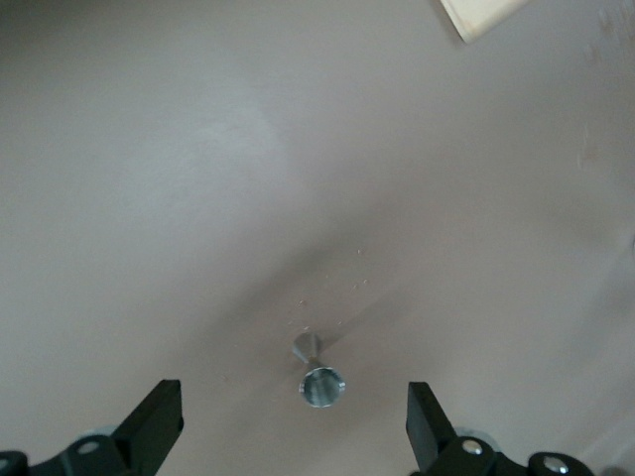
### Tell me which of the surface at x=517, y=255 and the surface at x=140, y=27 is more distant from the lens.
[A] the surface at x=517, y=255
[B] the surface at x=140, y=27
A

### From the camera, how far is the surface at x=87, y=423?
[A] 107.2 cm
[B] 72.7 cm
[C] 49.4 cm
C

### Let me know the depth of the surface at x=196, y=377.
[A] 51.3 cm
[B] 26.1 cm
A

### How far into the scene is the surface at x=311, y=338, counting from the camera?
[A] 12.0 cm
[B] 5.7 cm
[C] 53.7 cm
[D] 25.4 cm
C

